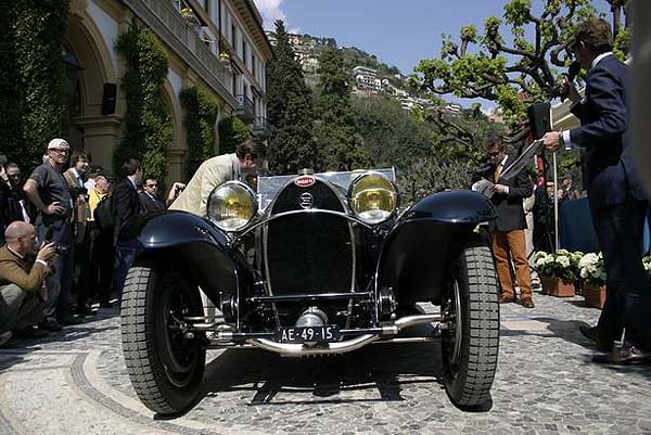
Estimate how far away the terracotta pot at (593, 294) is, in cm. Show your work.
Opposite edges: (595, 285), (595, 308)
Real size ≈ 22.2 cm
Size in the image = 308 - 285 = 23 px
Focal length ≈ 550 px
Distance = focal length * real size / size in the image = 550 * 22.2 / 23 = 530.9 cm
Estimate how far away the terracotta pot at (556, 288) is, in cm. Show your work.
Opposite edges: (541, 286), (575, 289)
Real size ≈ 37.6 cm
Size in the image = sqrt((575 - 541)^2 + (289 - 286)^2) = 34 px
Distance = focal length * real size / size in the image = 550 * 37.6 / 34 = 608.2 cm
